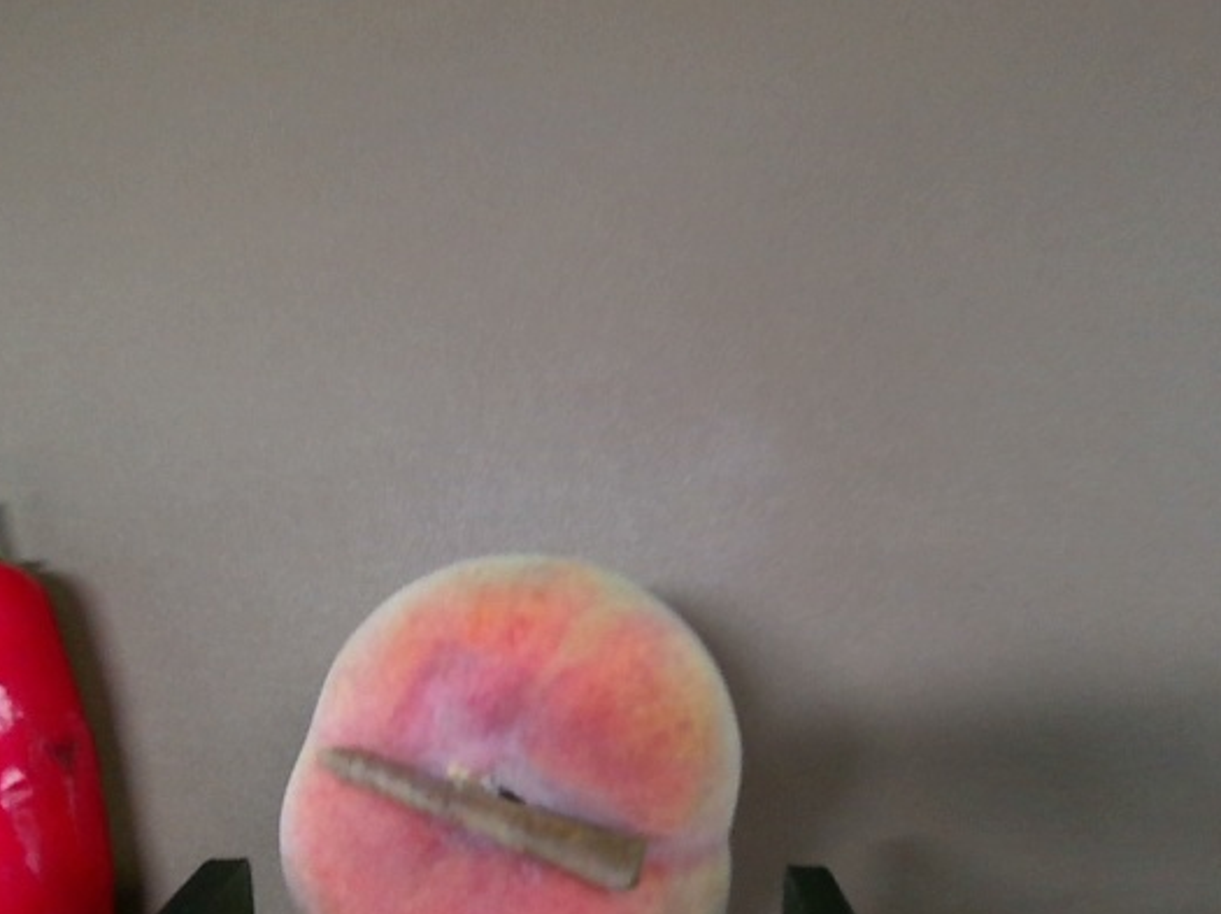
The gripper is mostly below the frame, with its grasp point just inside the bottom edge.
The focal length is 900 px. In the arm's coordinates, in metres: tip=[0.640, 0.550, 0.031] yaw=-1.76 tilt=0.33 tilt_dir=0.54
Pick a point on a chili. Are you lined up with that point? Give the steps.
Chili: pixel (5, 743)
Spot straight below the gripper: (526, 886)
Gap right in the image ~ -0.114 m
Gap up in the image ~ 0.025 m
Image right, in the arm's axes = (cos(yaw), sin(yaw)) = (cos(-1.76), sin(-1.76)) = (-0.188, -0.982)
Image up, in the arm's axes = (-sin(yaw), cos(yaw)) = (0.982, -0.188)
Move = gap right * image right + gap up * image up = -0.114 * (-0.188, -0.982) + 0.025 * (0.982, -0.188) = (0.046, 0.107) m
New position = tip + move = (0.640, 0.550) + (0.046, 0.107) = (0.686, 0.657) m
Distance to move = sqrt(0.046**2 + 0.107**2) = 0.116 m
Lined up (within 0.02 m)? 0.116 >= 0.02, so no
